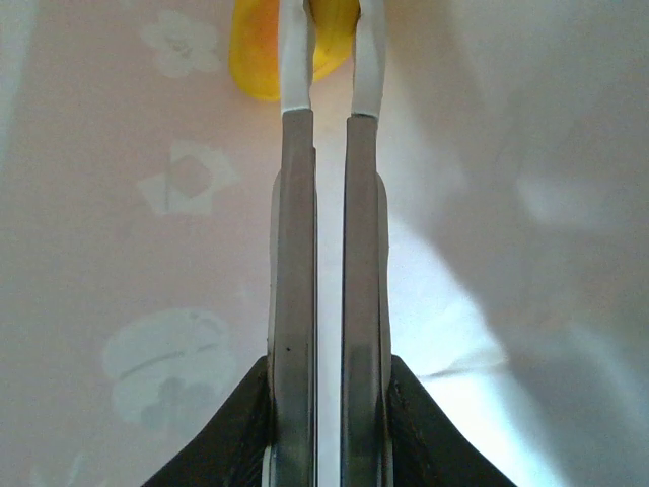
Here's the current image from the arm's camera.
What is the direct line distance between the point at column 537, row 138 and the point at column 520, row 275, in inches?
2 in.
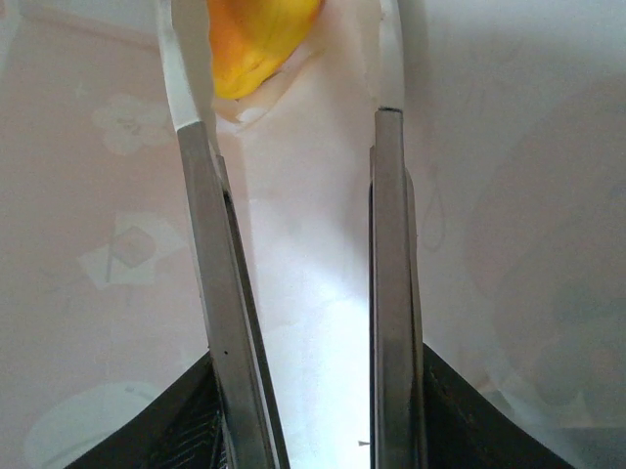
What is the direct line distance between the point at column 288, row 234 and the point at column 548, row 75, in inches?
5 in.
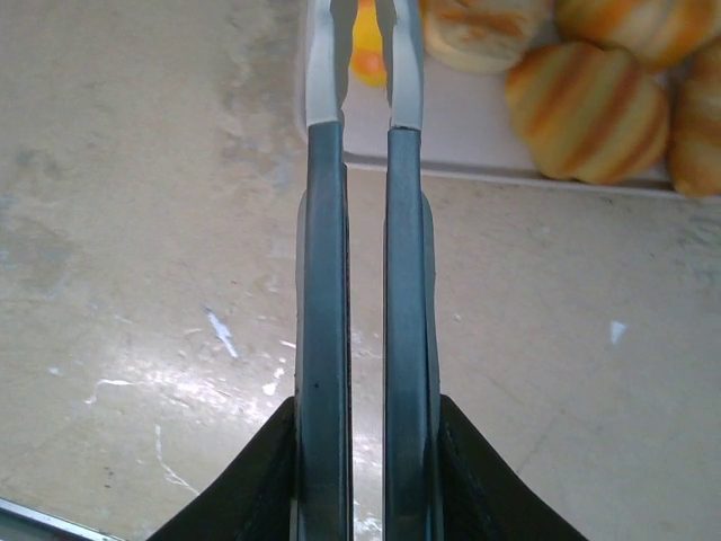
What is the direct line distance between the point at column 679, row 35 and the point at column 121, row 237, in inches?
13 in.
